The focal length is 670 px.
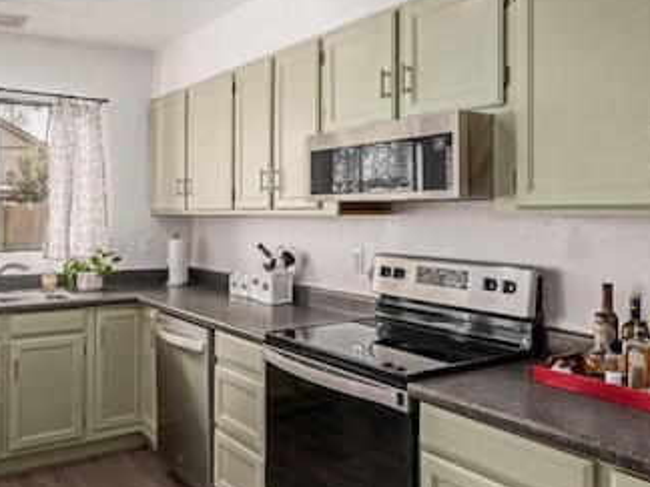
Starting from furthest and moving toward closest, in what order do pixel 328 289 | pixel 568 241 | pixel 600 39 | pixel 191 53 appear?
pixel 191 53 > pixel 328 289 > pixel 568 241 > pixel 600 39

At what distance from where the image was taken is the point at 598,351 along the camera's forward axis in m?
1.96

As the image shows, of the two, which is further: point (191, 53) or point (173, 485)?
point (191, 53)

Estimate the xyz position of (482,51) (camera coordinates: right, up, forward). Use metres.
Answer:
(0.50, 0.62, 2.16)

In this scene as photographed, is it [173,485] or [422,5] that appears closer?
[422,5]

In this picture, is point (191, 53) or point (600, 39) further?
point (191, 53)

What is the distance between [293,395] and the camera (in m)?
2.48

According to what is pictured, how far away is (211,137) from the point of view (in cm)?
374

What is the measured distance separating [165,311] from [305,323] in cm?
93

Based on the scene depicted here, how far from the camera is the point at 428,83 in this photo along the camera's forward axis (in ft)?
7.70

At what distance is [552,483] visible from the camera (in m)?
1.62

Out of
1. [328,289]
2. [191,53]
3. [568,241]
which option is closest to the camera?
[568,241]

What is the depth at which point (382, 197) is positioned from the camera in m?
2.43

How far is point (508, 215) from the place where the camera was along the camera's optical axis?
228 centimetres

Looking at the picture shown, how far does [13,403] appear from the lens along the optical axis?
346cm

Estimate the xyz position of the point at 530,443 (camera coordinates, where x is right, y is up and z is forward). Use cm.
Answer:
(49, -48, 167)

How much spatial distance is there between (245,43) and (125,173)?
1421 mm

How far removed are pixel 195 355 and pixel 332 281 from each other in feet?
2.47

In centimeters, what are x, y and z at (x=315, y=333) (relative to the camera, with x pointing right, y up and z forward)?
(-4, -35, 263)

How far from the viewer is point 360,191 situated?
2.55 metres

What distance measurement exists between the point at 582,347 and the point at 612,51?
926mm

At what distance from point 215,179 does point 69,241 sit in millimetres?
1189

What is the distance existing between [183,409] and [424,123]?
6.33 feet
